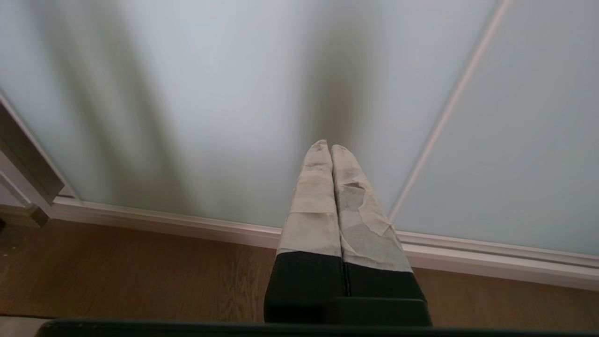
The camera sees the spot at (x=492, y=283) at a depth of 32.2 inches.
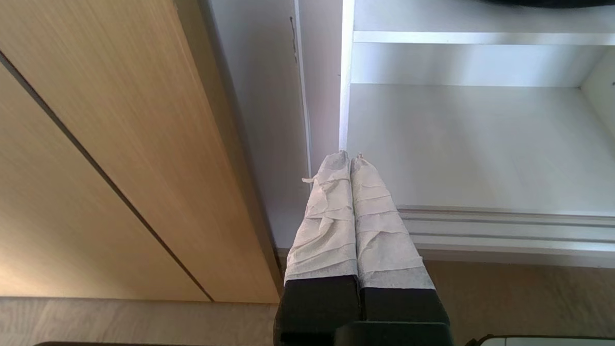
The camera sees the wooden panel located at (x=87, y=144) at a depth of 13.5 inches.
